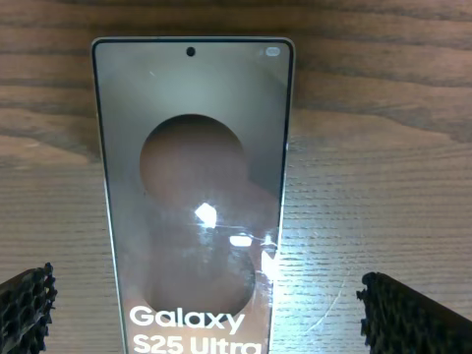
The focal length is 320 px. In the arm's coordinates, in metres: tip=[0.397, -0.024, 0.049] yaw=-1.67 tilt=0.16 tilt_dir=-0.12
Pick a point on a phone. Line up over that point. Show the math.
Phone: at (194, 91)
Spot straight below the gripper: (212, 221)
Offset right in the image ≈ -0.008 m
Offset up in the image ≈ 0.056 m
Image right, in the arm's axes = (cos(yaw), sin(yaw)) = (cos(-1.67), sin(-1.67)) = (-0.099, -0.995)
Image up, in the arm's axes = (-sin(yaw), cos(yaw)) = (0.995, -0.099)
Move = offset right × image right + offset up × image up = -0.008 × (-0.099, -0.995) + 0.056 × (0.995, -0.099) = (0.057, 0.002) m
New position = tip + move = (0.397, -0.024) + (0.057, 0.002) = (0.454, -0.022) m
Distance to move = √(0.057² + 0.002²) = 0.057 m
Lined up before moving (within 0.02 m)? 0.057 ≥ 0.02, so no
